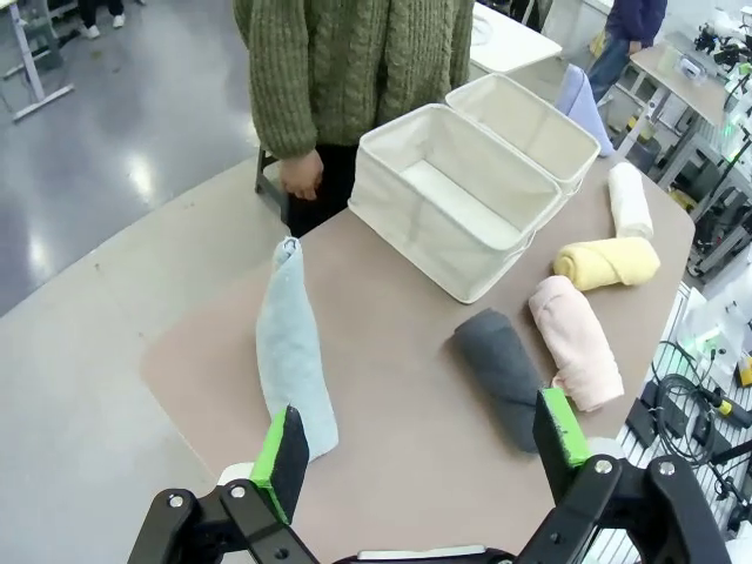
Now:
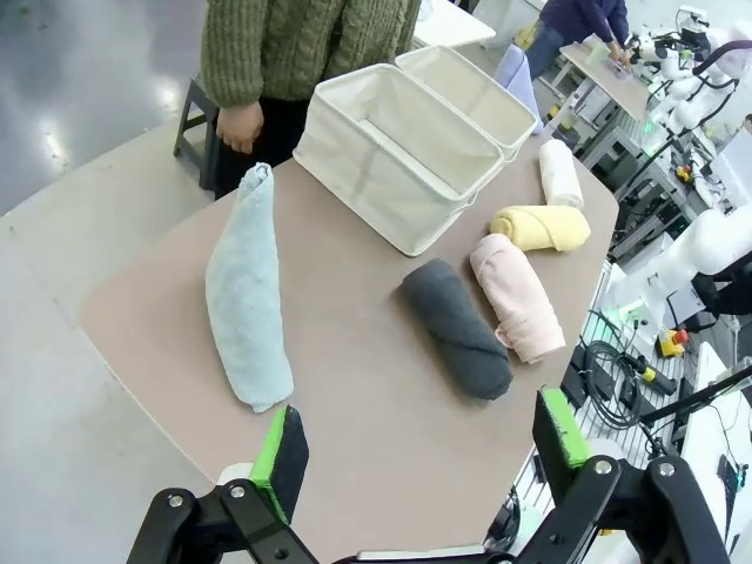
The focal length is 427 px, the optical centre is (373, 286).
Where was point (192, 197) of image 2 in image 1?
[273, 233]
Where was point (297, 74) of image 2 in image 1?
[349, 120]
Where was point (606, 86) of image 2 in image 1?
[680, 92]
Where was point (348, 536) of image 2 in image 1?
out of view
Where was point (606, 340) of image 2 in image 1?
[682, 372]
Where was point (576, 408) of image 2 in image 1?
[644, 448]
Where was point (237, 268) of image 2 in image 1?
[276, 335]
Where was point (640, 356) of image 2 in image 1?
[717, 388]
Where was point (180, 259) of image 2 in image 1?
[236, 315]
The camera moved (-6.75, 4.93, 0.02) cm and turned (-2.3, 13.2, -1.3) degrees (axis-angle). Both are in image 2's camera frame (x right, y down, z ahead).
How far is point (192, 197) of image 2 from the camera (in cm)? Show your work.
Same point in image 1: (273, 233)
Lens distortion: too large to triangulate
Depth: about 159.1 cm
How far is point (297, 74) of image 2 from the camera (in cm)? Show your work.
Same point in image 1: (349, 120)
Lens distortion: too large to triangulate
Depth: about 72.9 cm
